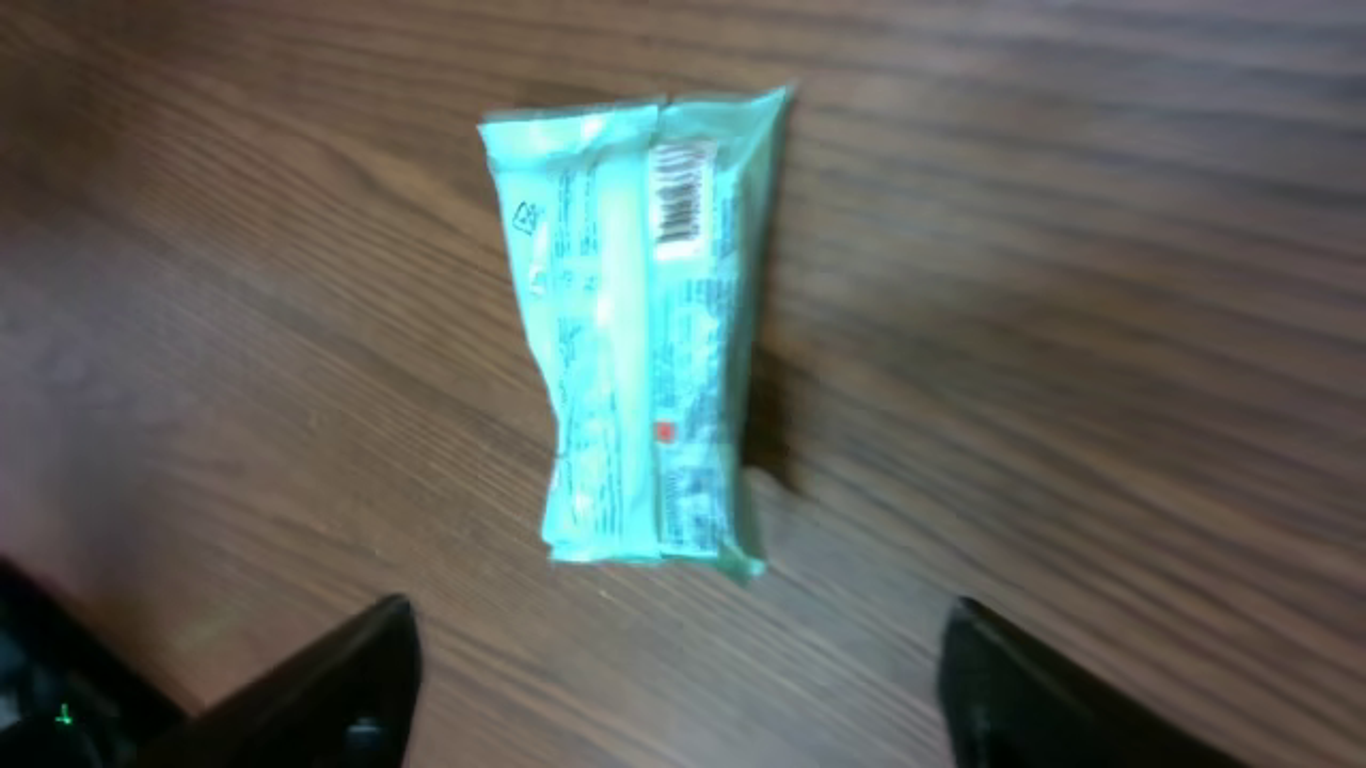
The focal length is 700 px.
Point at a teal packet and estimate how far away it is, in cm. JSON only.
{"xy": [632, 182], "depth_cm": 16.5}
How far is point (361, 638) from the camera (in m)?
0.079
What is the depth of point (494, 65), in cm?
20.4
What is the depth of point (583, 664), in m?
0.254
